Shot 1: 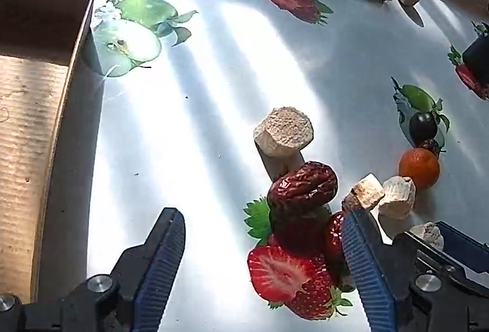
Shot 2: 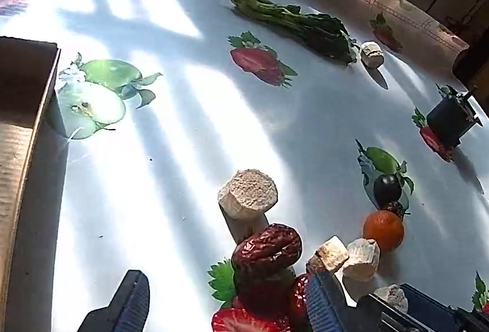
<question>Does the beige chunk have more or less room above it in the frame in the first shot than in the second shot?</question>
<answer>less</answer>
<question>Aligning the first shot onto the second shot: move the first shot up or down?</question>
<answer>down</answer>
